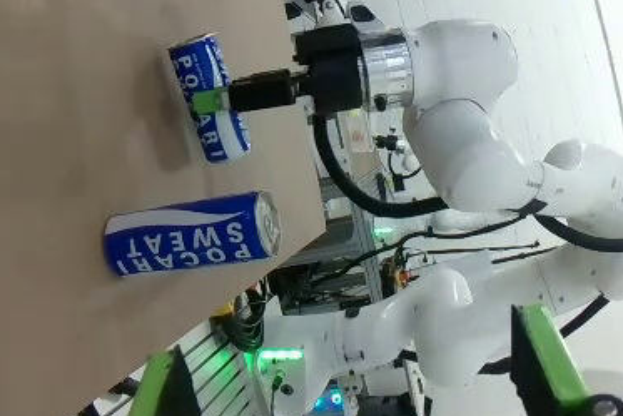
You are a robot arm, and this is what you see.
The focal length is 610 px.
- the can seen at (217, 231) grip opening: 4.9 centimeters
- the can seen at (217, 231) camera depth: 43.0 centimeters
